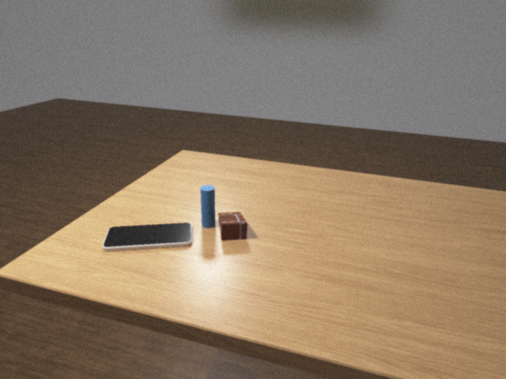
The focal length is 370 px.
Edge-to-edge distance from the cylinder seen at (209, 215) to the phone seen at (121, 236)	1.9 centimetres
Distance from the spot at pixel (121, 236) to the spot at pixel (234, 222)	19.6 centimetres
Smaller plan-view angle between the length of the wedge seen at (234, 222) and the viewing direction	9 deg
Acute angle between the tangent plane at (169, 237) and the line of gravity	90 deg
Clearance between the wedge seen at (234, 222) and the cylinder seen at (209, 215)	0.7 centimetres
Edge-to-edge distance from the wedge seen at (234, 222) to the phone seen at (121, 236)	5.1 centimetres
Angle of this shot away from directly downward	65 deg
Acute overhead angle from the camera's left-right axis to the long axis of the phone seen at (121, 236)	9 deg
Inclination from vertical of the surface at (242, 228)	0 deg
